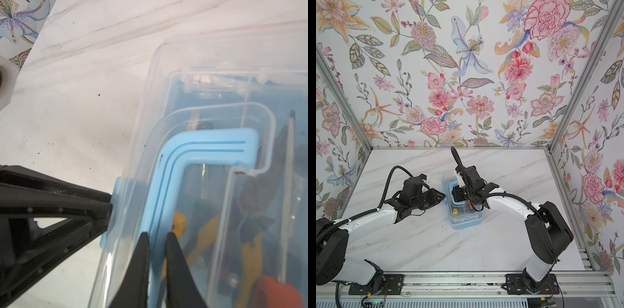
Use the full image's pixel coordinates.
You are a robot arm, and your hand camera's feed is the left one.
> how far ahead along the gripper direction is the light blue carrying handle near (210, 143)
1.0 inches or so.
> Aligning with the light blue carrying handle near (210, 143). Lateral correction? Vertical correction?
I'd say 1.3 inches right and 1.7 inches up.
